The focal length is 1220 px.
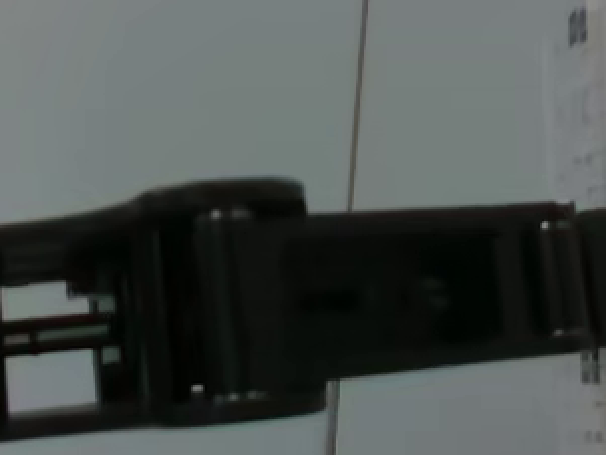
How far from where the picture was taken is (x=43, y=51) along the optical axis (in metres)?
0.716

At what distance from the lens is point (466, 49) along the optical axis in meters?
0.537

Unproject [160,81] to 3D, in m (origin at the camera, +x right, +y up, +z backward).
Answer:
(-0.077, 0.079, -0.651)

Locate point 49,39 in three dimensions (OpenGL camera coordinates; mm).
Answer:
(-149, 111, -714)

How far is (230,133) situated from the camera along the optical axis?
0.615 meters

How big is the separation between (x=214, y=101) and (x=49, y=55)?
13.9 centimetres

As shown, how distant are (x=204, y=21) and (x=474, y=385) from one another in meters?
0.248

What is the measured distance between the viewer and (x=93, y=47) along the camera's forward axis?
68.9 cm

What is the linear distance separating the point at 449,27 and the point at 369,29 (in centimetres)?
4.4

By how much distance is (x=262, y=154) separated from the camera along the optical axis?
0.600 metres

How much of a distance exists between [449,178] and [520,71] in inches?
2.14

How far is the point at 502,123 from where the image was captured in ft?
1.709

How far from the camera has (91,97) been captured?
684 mm

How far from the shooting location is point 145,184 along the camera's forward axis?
648 millimetres

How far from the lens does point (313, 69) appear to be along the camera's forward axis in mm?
588

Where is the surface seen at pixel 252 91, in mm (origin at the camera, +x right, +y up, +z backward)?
(-25, 68, -611)

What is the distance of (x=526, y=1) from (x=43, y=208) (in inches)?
12.24
